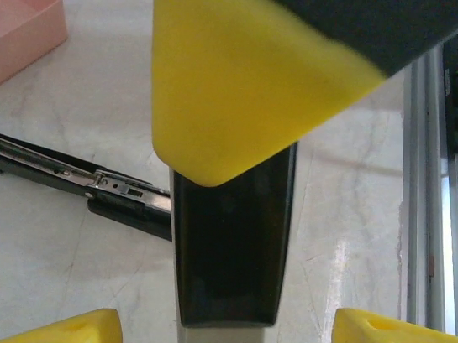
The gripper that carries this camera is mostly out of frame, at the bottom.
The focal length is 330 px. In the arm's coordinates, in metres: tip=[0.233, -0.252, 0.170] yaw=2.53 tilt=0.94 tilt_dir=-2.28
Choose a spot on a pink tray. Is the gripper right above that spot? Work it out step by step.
Pink tray: pixel (28, 27)
Spot straight below the gripper: (227, 327)
Offset right in the picture ≈ -0.159 m
Offset up in the picture ≈ 0.260 m
Picture right, in the arm's axes = (cos(yaw), sin(yaw)) = (cos(2.53), sin(2.53)) = (-0.819, 0.574)
Picture up, in the arm's axes = (-sin(yaw), cos(yaw)) = (-0.574, -0.819)
Move = offset right × picture right + offset up × picture up = -0.159 × (-0.819, 0.574) + 0.260 × (-0.574, -0.819) = (-0.019, -0.304) m
New position = tip + move = (0.233, -0.252) + (-0.019, -0.304) = (0.214, -0.556) m
Distance to move = √((-0.019)² + (-0.304)²) = 0.305 m
Lined up (within 0.02 m)? 0.305 ≥ 0.02, so no
